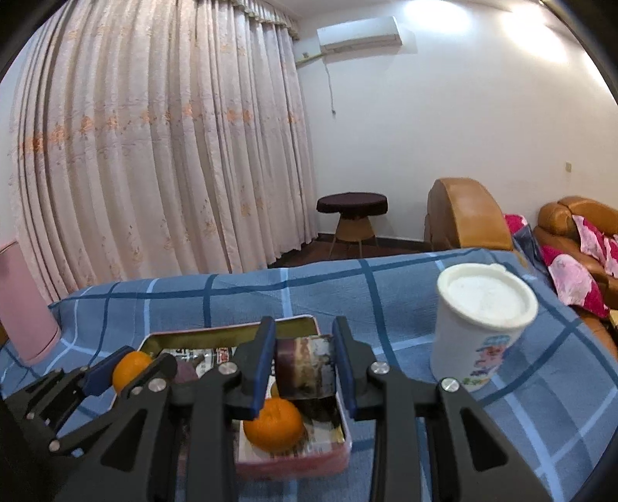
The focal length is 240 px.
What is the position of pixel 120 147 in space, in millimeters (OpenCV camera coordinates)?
(-896, -578, 805)

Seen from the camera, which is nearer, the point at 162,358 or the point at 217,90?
the point at 162,358

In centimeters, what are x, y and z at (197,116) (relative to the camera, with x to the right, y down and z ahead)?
(-62.5, -89.1, 112.6)

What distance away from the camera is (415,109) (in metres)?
1.688

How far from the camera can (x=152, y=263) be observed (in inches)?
43.35

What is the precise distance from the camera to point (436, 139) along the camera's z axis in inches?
68.39

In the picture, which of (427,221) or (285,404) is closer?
(285,404)

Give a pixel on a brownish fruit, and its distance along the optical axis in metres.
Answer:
(307, 367), 0.103 metres

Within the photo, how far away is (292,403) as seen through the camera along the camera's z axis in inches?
6.54

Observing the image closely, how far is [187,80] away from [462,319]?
1.556 meters

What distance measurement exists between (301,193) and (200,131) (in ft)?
4.126

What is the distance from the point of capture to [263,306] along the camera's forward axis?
0.922 ft

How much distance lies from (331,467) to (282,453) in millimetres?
47

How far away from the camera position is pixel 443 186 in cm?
106.8

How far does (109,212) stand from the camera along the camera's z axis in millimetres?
826

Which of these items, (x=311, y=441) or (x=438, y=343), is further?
(x=438, y=343)

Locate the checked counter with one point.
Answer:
[386,294]

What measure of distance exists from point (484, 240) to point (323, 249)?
5.543 ft

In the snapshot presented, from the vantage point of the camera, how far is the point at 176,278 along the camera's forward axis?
321 millimetres
